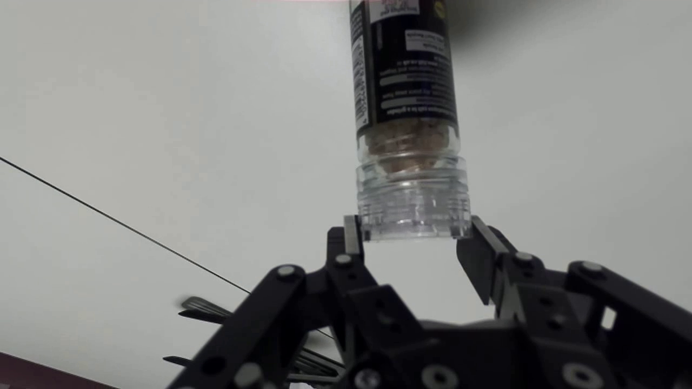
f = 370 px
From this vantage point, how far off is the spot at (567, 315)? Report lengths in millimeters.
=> 88 millimeters
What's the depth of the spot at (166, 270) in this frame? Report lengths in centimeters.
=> 44.2 centimeters
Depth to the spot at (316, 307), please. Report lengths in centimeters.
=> 12.0 centimeters
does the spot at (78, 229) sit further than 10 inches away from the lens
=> yes
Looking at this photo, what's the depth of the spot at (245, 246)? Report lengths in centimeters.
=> 38.5 centimeters
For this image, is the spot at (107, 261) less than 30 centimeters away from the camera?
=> no
